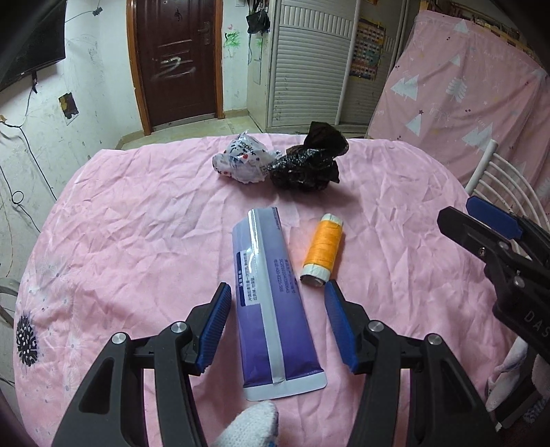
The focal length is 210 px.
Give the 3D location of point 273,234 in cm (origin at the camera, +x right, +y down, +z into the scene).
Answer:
(-0.2, 0.0, 13.3)

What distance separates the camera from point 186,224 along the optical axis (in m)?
0.156

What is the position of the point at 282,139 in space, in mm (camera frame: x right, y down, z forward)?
(7, -116, 240)

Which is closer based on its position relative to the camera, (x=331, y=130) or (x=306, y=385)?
(x=306, y=385)

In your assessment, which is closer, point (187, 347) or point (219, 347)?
point (187, 347)

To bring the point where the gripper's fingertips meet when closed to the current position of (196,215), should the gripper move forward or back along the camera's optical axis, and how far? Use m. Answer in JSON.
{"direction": "forward", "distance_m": 0.032}

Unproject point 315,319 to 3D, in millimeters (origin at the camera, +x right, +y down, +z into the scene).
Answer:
(24, 52, 121)

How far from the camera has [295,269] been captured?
14.1 centimetres

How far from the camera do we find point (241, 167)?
0.546ft

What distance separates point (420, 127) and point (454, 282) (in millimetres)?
1365

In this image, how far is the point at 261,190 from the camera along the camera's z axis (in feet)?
0.607

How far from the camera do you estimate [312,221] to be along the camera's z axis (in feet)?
0.552

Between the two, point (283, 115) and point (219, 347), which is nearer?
point (219, 347)

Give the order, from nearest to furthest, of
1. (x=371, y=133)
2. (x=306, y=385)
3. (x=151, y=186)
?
(x=306, y=385) → (x=151, y=186) → (x=371, y=133)

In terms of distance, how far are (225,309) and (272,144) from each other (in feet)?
0.628

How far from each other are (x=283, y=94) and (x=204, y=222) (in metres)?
1.755

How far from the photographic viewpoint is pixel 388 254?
0.153 meters

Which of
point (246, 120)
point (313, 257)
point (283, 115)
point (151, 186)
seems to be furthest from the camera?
point (246, 120)

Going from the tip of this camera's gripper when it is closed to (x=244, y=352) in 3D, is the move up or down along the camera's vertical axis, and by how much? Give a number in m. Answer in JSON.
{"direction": "down", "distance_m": 0.027}

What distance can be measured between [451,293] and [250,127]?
209.0cm

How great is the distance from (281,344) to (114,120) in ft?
8.142

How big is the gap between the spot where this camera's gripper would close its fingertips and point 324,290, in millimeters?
32

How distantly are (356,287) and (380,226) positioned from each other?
0.067 m

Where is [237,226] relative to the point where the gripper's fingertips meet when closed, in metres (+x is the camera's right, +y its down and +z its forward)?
(-0.026, -0.040, 0.011)

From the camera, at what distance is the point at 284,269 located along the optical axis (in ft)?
0.405

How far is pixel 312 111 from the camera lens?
1.697 meters

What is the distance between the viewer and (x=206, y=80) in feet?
5.354
